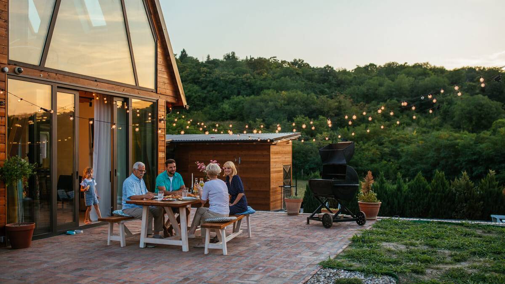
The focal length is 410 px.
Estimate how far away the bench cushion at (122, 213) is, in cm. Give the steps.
Edge pixels: (111, 213), (131, 215)
True size ≈ 30.1 cm
Size in pixels = √((131 − 111)² + (215 − 213)²) = 20 px
Depth = focal length × true size / size in pixels = 410 × 30.1 / 20 = 617.0 cm
